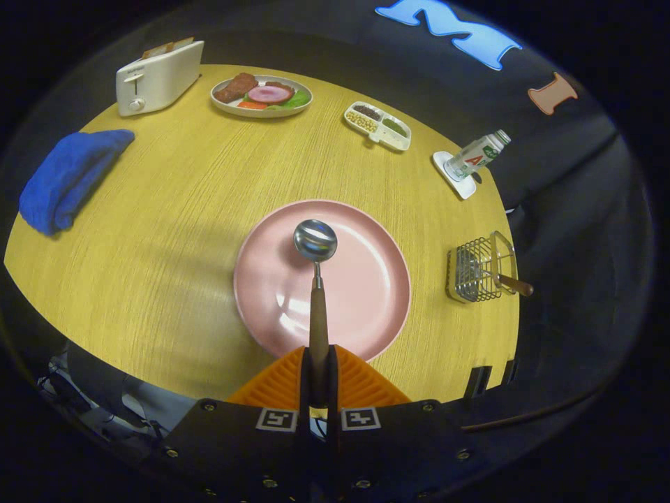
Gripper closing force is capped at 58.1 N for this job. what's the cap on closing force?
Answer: The closing force is capped at 58.1 N.
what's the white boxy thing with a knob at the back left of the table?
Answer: It's a toaster.
Give an estimate of the distance between the pink plate at [359, 293] and the small bottle at [477, 156].
Answer: Approximately 44.7 centimeters.
Please tell me whether the pink plate at [359, 293] or the spot at pixel [210, 314] is farther from the camera.
Answer: Probably the pink plate at [359, 293].
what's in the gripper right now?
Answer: a spoon or small ladle
Find the difference in distance from the camera, the small bottle at [477, 156] versus the spot at pixel [396, 262].
Answer: The small bottle at [477, 156] is 12.4 centimeters farther back.
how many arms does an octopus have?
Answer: eight arms
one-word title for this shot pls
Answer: Tabletop
